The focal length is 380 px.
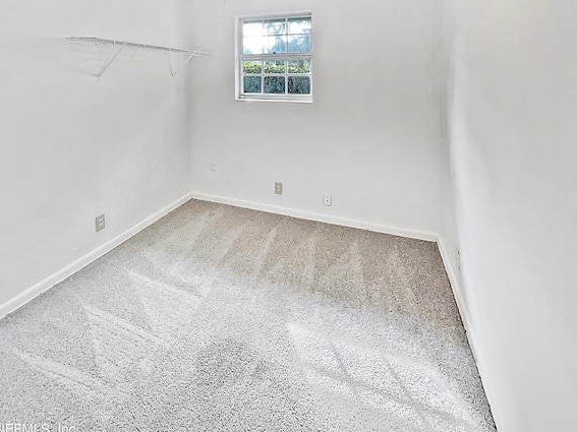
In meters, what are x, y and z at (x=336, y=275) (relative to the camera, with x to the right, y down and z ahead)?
(0.34, 0.42, 2.69)

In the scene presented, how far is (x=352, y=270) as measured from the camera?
2.78 m

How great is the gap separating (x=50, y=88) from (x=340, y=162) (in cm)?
234

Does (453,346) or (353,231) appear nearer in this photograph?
(453,346)

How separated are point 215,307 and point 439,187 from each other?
6.93ft

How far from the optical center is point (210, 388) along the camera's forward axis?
65.2 inches

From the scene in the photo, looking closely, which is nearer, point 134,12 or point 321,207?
point 134,12

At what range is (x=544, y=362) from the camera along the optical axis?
106 cm

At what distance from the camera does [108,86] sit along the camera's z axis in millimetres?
2773

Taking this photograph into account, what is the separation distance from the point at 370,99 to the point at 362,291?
171cm

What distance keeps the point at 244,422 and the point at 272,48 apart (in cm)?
327

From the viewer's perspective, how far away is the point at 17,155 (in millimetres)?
2106

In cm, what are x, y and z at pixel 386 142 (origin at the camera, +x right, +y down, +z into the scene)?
(85, -64, 331)

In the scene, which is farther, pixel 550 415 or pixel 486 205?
pixel 486 205

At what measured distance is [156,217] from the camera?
3599 mm

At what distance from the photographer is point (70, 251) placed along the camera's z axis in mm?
2600

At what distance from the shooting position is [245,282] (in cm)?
257

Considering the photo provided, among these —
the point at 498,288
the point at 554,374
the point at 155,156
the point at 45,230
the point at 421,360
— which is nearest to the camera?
the point at 554,374

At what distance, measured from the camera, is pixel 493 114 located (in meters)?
1.58

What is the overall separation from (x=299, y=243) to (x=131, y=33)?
7.18 ft

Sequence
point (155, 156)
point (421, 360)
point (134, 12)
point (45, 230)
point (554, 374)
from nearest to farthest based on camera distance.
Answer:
point (554, 374) < point (421, 360) < point (45, 230) < point (134, 12) < point (155, 156)

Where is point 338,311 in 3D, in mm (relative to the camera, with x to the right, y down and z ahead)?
(297, 572, 2282)

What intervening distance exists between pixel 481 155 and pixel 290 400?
4.56ft
